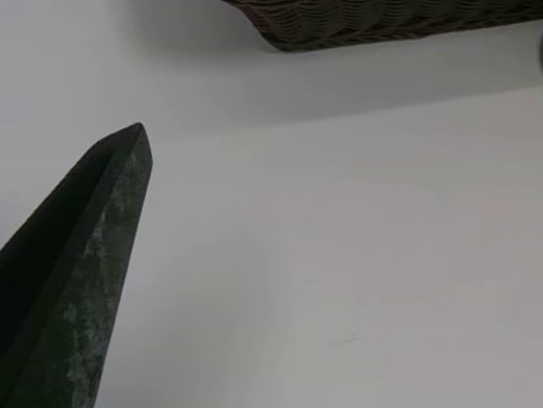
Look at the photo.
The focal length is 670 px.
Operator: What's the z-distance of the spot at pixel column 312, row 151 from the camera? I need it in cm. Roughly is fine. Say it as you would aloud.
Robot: Thirty-eight centimetres.
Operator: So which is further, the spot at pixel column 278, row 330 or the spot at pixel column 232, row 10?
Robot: The spot at pixel column 232, row 10.
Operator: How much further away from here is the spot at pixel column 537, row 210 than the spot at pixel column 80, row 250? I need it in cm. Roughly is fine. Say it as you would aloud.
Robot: Twenty-five centimetres.
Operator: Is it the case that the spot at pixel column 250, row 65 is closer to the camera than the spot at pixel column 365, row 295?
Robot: No.
